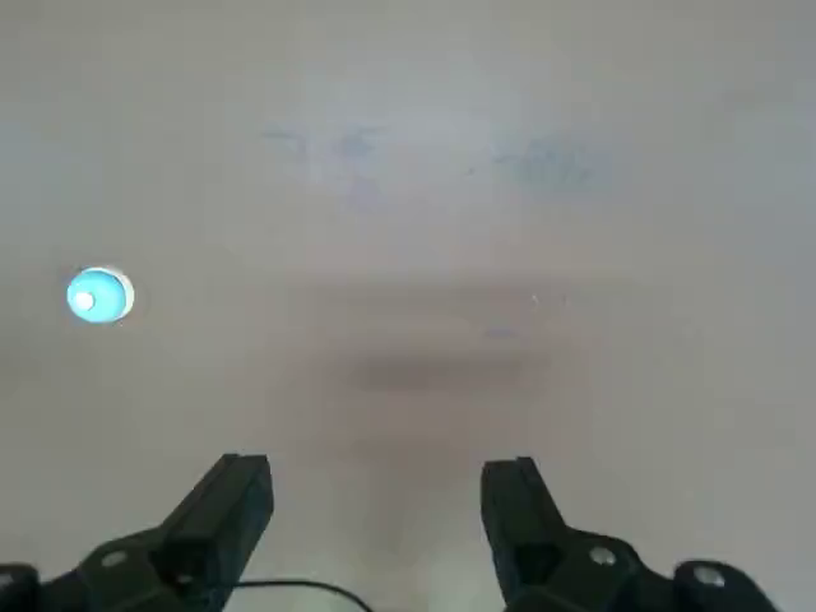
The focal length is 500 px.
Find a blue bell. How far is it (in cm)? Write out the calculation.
Location: (98, 293)
Edges: (100, 267), (100, 323)
Size in the image = 323 - 267 = 56 px
Actual size ≈ 6.2 cm
Depth = focal length * actual size / size in the image = 500 * 6.2 / 56 = 55.4 cm
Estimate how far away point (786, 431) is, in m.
0.609
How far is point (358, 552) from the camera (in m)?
0.650
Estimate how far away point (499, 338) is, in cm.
57.7
